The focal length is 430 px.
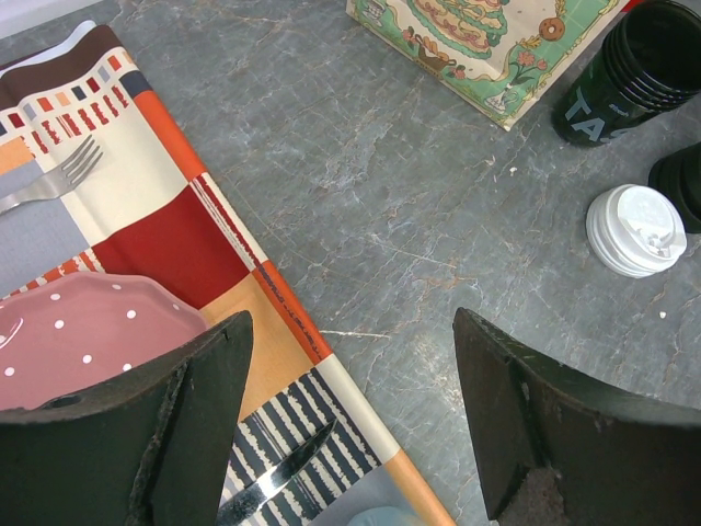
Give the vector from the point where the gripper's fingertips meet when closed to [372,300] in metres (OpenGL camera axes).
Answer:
(0.016, -0.013, -0.225)

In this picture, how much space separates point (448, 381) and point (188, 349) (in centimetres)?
30.0

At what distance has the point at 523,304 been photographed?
0.40m

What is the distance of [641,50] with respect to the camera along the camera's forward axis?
384mm

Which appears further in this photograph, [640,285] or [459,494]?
[640,285]

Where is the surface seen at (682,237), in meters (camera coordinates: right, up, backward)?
(0.315, 0.026, -0.410)

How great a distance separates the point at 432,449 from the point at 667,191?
34.6cm

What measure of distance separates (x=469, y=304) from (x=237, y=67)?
1.022 ft

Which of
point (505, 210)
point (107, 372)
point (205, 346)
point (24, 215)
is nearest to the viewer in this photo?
point (205, 346)

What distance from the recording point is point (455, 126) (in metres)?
0.43

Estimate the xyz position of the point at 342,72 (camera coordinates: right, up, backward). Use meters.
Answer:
(-0.014, 0.190, -0.424)

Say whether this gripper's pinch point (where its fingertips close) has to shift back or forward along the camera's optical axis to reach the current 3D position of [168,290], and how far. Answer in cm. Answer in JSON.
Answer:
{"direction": "forward", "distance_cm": 17.6}

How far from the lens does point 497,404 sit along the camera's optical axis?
0.10 m

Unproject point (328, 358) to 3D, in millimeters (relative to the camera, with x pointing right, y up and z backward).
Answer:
(-23, -75, -340)

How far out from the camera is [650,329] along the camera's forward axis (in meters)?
0.41

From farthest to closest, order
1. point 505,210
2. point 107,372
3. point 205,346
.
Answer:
point 505,210
point 107,372
point 205,346

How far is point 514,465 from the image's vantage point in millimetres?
93

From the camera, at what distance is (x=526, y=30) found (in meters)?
0.34

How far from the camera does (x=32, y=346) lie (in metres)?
0.32

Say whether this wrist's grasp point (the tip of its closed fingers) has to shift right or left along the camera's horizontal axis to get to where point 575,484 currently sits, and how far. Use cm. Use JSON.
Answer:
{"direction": "right", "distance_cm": 3.6}

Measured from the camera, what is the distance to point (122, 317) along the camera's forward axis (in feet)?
1.08

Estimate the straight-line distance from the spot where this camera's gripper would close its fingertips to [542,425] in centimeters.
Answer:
8.0

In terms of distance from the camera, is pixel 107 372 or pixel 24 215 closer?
pixel 107 372

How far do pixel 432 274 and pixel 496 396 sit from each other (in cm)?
28.8

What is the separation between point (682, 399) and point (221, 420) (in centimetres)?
45.3

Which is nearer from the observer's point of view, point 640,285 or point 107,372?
point 107,372

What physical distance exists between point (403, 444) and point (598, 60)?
366mm
